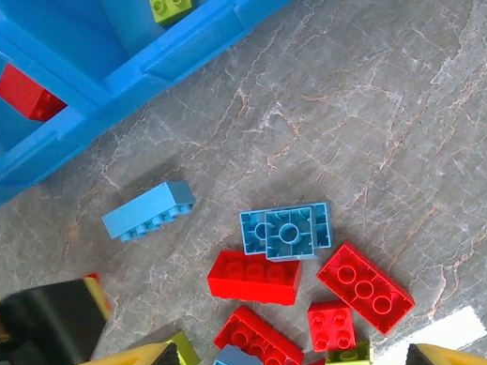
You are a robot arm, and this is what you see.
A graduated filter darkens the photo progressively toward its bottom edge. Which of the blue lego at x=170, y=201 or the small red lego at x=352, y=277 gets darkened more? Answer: the small red lego
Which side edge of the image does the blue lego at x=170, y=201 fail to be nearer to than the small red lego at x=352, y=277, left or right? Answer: right
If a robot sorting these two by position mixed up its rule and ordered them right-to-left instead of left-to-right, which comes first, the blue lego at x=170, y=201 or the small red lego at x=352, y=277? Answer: the small red lego
